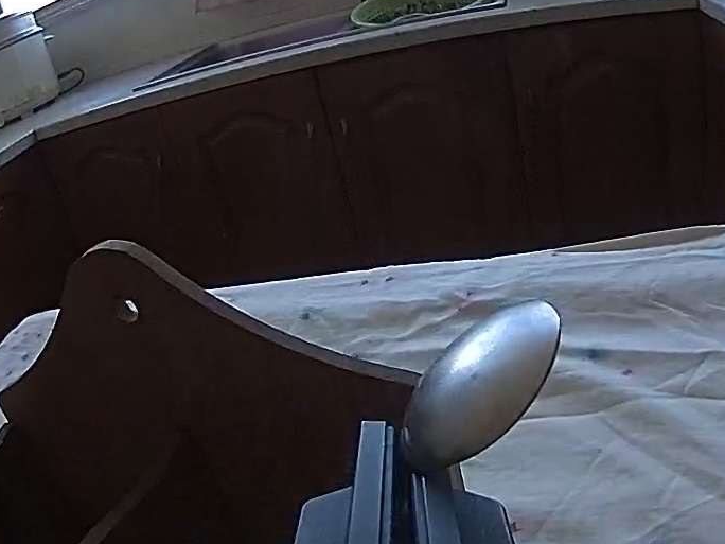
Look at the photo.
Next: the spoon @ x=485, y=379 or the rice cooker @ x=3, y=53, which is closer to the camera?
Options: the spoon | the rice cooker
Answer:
the spoon
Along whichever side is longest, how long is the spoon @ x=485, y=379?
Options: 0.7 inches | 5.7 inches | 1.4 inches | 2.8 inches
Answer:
1.4 inches
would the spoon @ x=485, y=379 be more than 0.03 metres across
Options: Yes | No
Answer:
No
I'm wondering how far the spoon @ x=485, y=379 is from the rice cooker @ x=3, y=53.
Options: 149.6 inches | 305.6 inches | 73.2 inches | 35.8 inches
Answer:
73.2 inches
